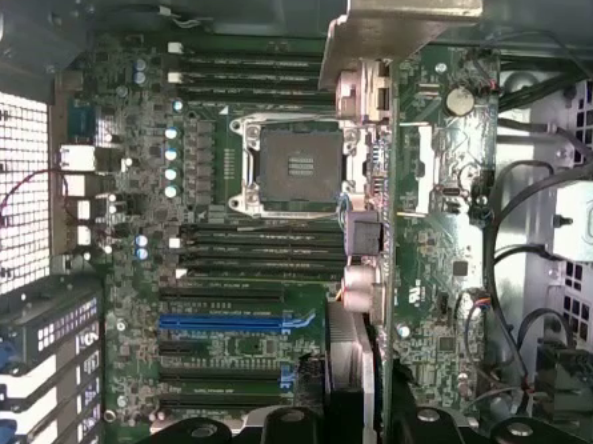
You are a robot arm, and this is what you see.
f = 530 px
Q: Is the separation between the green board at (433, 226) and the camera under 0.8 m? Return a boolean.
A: true
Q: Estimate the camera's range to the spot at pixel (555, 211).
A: 0.303 m
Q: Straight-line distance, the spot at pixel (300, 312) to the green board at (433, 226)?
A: 0.117 m
